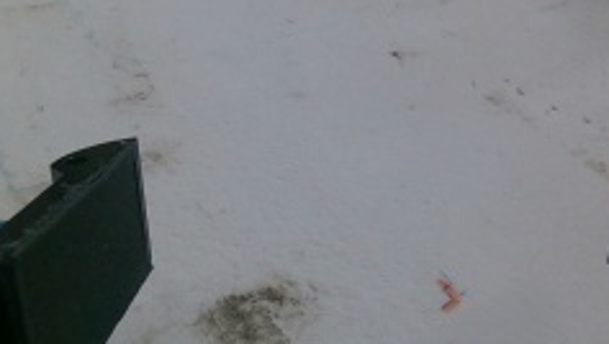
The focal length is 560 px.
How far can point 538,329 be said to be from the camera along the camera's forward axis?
0.485 feet

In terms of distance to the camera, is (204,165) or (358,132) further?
(358,132)

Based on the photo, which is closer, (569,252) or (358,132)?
(569,252)

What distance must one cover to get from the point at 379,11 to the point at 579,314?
0.197m

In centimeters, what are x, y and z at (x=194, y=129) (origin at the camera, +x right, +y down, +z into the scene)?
(-4.0, -1.6, 20.7)

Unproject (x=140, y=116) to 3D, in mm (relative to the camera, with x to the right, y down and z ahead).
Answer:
(-61, -21, 212)

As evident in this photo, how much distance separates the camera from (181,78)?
23.3 cm

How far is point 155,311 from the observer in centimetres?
14.6

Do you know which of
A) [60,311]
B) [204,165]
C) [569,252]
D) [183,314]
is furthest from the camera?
[204,165]

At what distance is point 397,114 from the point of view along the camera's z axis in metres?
0.224

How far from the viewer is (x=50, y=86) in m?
0.223

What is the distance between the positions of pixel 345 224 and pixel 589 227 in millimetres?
81

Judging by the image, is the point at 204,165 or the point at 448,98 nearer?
the point at 204,165

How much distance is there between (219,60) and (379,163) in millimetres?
93

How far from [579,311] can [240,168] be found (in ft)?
0.373

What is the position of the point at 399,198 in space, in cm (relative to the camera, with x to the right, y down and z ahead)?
(3.2, 0.9, 18.5)

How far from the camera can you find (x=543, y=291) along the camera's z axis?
0.158m

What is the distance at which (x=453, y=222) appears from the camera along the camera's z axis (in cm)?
17.8

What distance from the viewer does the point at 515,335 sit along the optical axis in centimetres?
14.6

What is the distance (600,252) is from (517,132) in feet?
0.210

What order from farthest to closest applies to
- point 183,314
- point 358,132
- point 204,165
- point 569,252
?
point 358,132 > point 204,165 > point 569,252 > point 183,314

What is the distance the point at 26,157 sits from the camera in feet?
0.622

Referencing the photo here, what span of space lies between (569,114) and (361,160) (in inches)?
3.95
